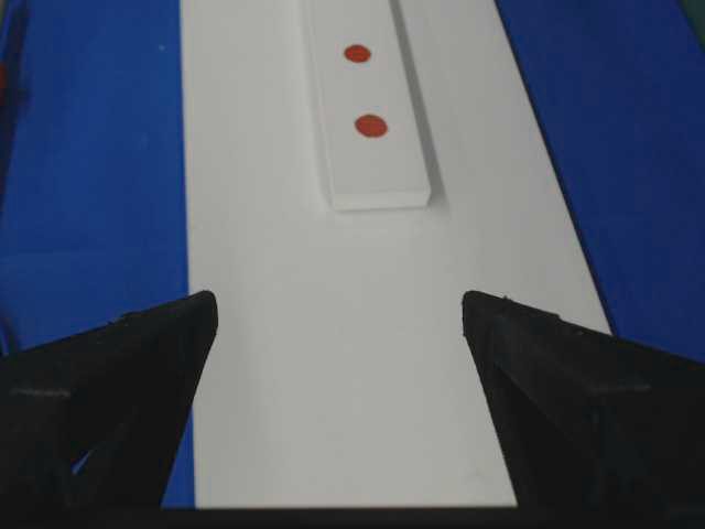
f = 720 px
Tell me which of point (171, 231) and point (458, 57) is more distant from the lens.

Point (458, 57)

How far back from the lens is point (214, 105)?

Approximately 0.454 meters

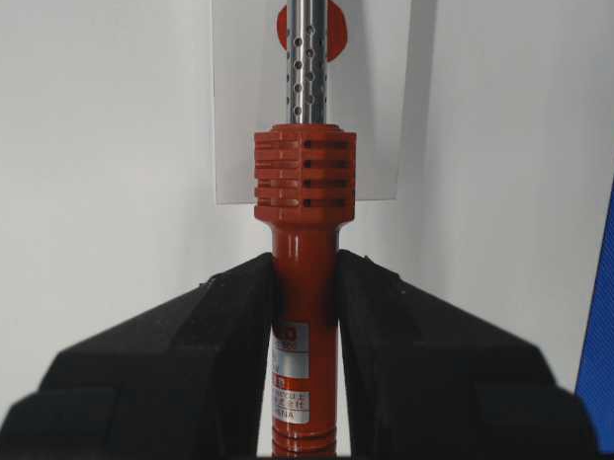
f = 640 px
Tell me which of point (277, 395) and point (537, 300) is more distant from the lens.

Point (537, 300)

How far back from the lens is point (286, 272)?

Approximately 0.154 meters

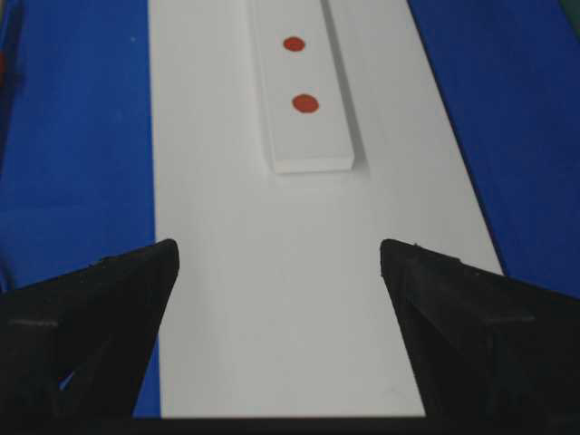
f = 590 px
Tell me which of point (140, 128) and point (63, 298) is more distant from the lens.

Point (140, 128)

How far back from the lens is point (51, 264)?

Approximately 0.373 meters

